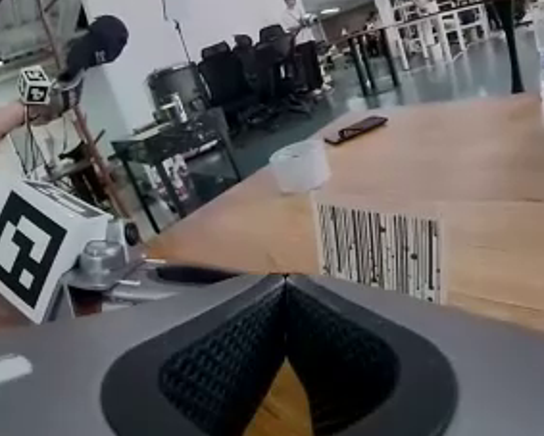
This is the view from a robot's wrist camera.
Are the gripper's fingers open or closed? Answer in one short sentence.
The gripper is closed, with its fingertips touching.
Is point <320, 156> nearer the camera than the spot at <377, 250> is? Answer yes or no.
No.
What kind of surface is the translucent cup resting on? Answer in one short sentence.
It is resting on a wooden tabletop.
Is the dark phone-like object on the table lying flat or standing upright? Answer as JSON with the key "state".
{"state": "lying flat"}
